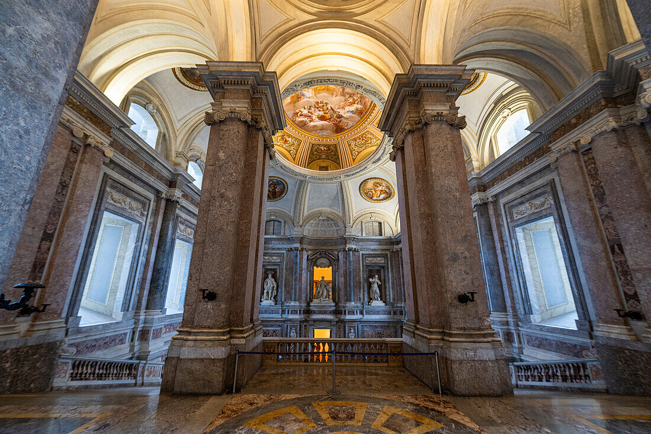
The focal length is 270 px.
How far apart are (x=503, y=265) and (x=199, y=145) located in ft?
46.3

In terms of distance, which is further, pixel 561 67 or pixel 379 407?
pixel 561 67

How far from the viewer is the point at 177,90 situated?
424 inches

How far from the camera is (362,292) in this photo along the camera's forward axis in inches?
688

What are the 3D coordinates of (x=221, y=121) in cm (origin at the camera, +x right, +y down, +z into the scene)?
(-207, -190, 529)

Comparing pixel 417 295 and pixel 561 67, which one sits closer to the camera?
pixel 417 295

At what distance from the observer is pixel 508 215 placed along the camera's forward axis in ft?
31.9

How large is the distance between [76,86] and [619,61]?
12251mm

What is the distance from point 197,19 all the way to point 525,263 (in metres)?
12.4

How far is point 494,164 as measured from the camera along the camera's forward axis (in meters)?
10.0

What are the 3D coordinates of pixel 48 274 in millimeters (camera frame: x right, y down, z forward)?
(-6186, 1281, 5953)

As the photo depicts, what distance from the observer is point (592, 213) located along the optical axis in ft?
20.4

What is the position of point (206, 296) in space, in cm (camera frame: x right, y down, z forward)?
(-192, 129, 431)

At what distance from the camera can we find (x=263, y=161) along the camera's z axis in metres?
6.12

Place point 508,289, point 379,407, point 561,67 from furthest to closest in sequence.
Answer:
point 508,289 > point 561,67 > point 379,407

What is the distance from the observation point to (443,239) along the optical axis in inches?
183

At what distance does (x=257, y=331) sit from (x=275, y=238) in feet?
42.8

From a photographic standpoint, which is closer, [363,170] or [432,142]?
[432,142]

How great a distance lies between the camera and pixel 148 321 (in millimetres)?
9562

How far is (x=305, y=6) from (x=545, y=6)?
615 centimetres

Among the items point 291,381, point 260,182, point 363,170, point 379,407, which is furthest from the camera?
point 363,170

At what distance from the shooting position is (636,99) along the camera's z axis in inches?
219

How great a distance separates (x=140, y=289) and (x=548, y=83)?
15044mm
